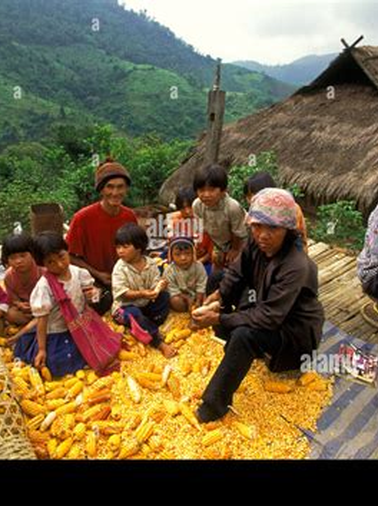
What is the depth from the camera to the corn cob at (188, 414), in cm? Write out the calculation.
Opposite edges: (178, 404), (202, 429)
Real span parallel to the image plane ≈ 23.7 cm
Span in pixels = √((202 − 178)² + (429 − 404)²) = 35 px
Focal length ≈ 390 px
Depth = focal length × real span ÷ span in pixels = 390 × 23.7 ÷ 35 = 264.1 cm
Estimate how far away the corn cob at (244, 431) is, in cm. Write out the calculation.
Opposite edges: (234, 424), (255, 433)
Real span parallel to the image plane ≈ 15.4 cm
Span in pixels = √((255 − 234)² + (433 − 424)²) = 23 px
Depth = focal length × real span ÷ span in pixels = 390 × 15.4 ÷ 23 = 261.1 cm
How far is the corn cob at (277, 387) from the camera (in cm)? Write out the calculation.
Opposite edges: (265, 385), (292, 388)
Real span parallel to the image plane ≈ 20.1 cm
Span in pixels = √((292 − 265)² + (388 − 385)²) = 27 px
Depth = focal length × real span ÷ span in pixels = 390 × 20.1 ÷ 27 = 290.3 cm
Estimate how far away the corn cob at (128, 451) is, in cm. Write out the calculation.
Opposite edges: (118, 458), (138, 443)
Real span parallel to the image plane ≈ 15.6 cm
Span in pixels = √((138 − 118)² + (458 − 443)²) = 25 px
Depth = focal length × real span ÷ span in pixels = 390 × 15.6 ÷ 25 = 243.4 cm
